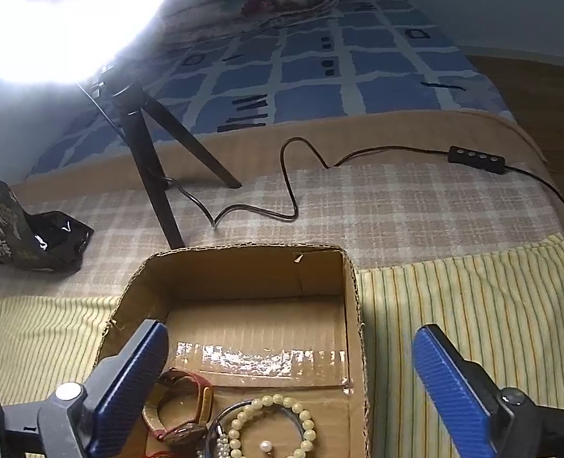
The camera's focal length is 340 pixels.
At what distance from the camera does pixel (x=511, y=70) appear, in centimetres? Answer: It's about 115.5 centimetres away.
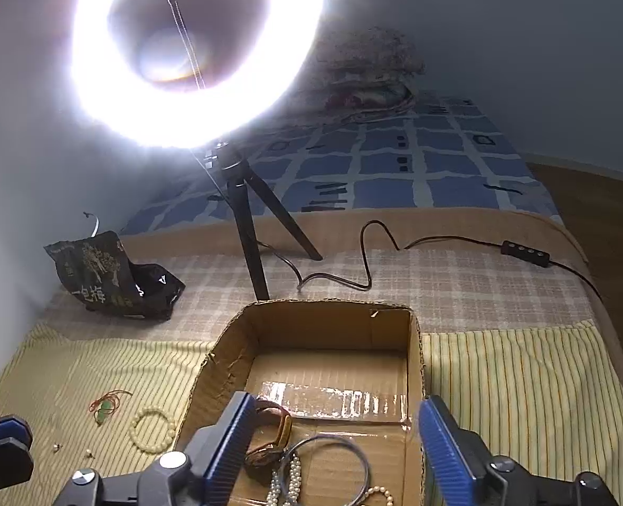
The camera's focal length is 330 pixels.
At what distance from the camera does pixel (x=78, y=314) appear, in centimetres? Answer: It's about 48.3 centimetres away.
